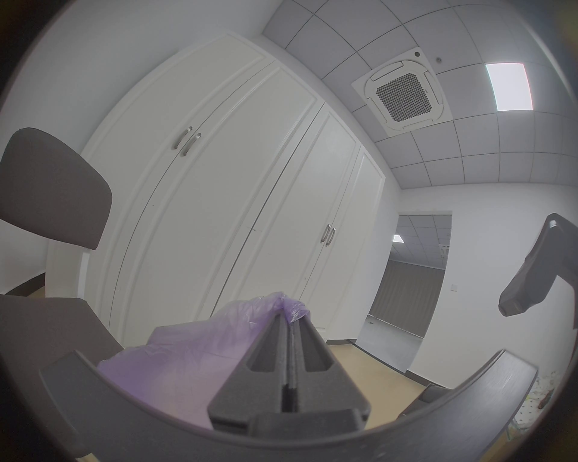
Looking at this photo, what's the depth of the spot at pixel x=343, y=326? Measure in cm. About 191.1cm
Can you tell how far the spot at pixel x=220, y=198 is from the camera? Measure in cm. About 56.5cm
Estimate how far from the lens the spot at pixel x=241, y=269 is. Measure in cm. About 62.5cm
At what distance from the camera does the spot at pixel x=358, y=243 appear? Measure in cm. About 100.5cm
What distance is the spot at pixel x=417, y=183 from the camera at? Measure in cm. About 219.4cm
